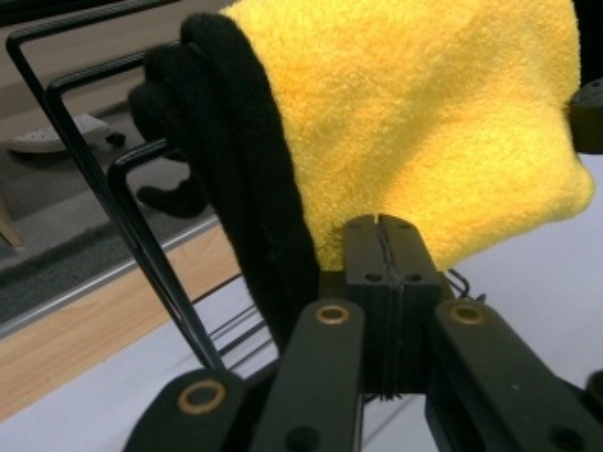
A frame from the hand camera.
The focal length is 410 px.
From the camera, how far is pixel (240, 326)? 14.2 inches
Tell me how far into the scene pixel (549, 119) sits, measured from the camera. 5.3 inches
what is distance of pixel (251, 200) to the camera 3.6 inches
